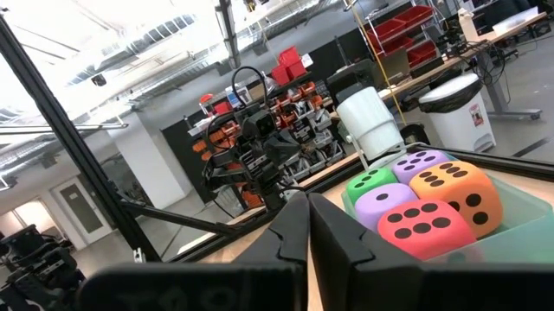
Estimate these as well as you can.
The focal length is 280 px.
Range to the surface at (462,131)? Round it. 2.15m
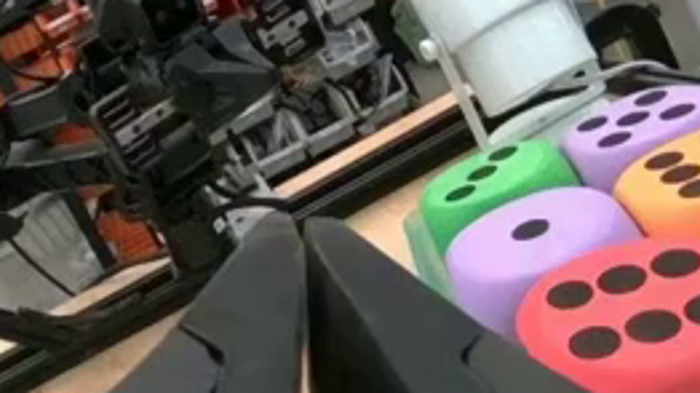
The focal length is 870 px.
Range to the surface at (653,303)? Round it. 0.31m
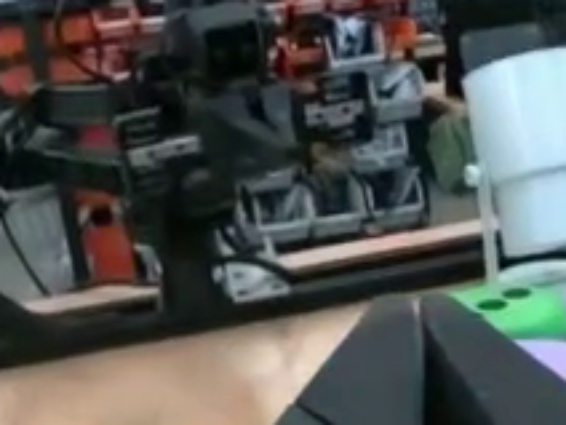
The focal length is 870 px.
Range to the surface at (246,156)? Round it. 0.57m
